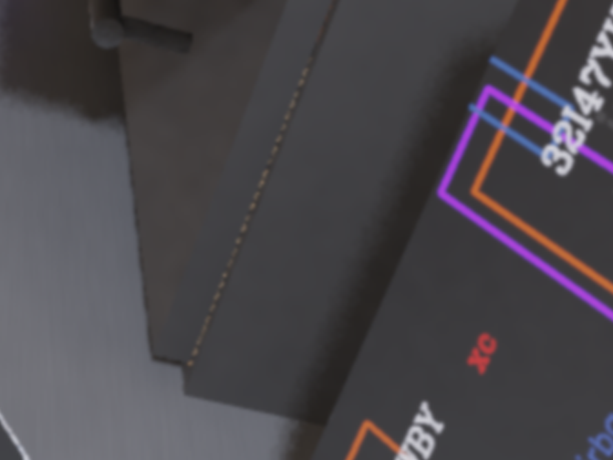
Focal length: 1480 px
camera proximity the spot at pixel (162,43) vs the spot at pixel (445,91)	the spot at pixel (445,91)
measured depth of the spot at pixel (377,264)	439 millimetres
the spot at pixel (60,202) distance to camera	528 millimetres
estimated depth of the spot at pixel (583,368)	302 millimetres
straight-line distance the spot at pixel (377,264) to the spot at pixel (162,127)	117 millimetres
viewer distance to the spot at pixel (140,111)	566 millimetres
the spot at pixel (162,127) depth (from camera)	519 millimetres
